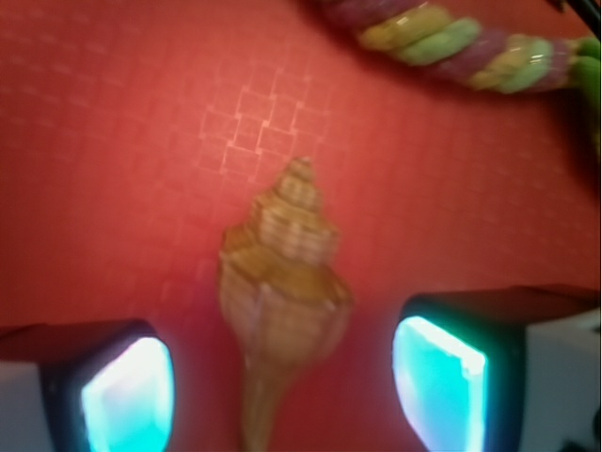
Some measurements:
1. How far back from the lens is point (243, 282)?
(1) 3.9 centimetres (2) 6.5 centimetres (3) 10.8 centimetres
(2) 6.5 centimetres
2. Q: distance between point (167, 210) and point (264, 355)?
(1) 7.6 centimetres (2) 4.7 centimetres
(2) 4.7 centimetres
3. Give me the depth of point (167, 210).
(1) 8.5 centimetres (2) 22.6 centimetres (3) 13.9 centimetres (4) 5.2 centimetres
(1) 8.5 centimetres
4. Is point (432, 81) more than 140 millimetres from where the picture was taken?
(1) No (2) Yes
(1) No
